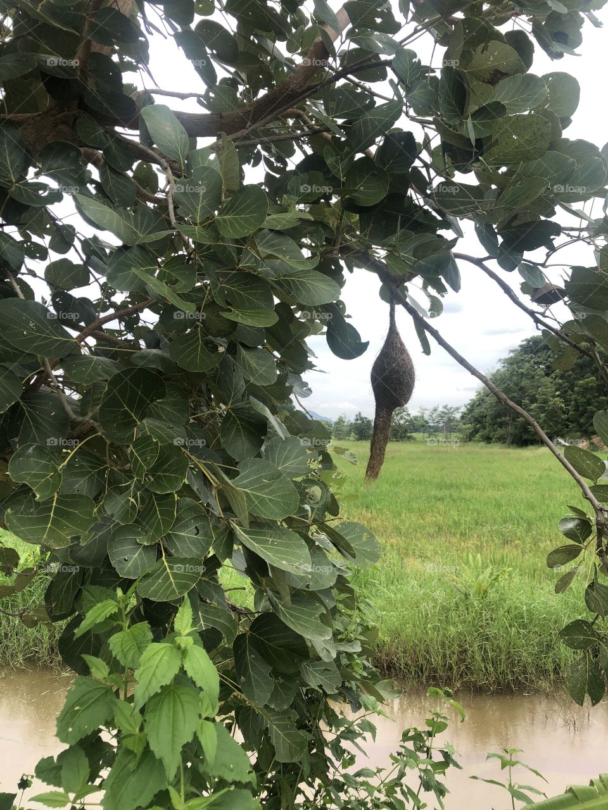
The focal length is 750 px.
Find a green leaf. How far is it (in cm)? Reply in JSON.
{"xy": [171, 723], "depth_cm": 78.8}
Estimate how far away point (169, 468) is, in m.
0.841
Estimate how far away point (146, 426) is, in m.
0.855
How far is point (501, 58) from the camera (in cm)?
89.2
